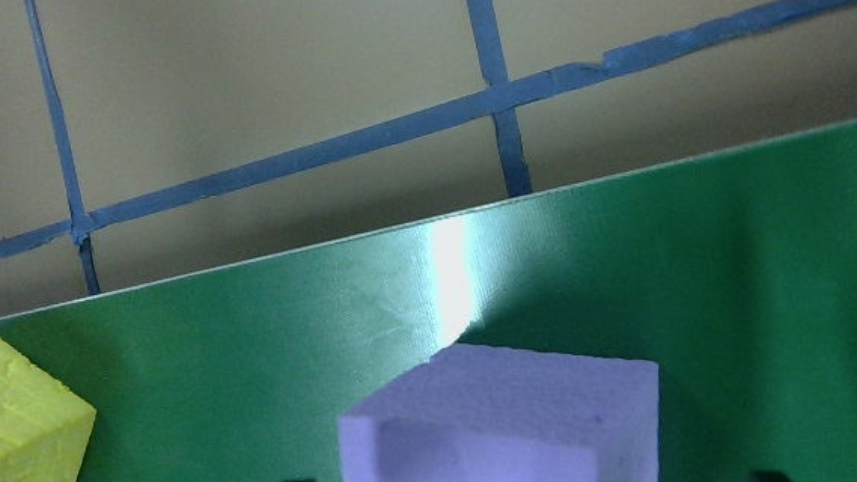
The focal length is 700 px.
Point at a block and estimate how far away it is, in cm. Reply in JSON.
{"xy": [500, 464], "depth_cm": 14.4}
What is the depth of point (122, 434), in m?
0.26
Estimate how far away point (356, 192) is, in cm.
29.5
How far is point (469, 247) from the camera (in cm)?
20.0
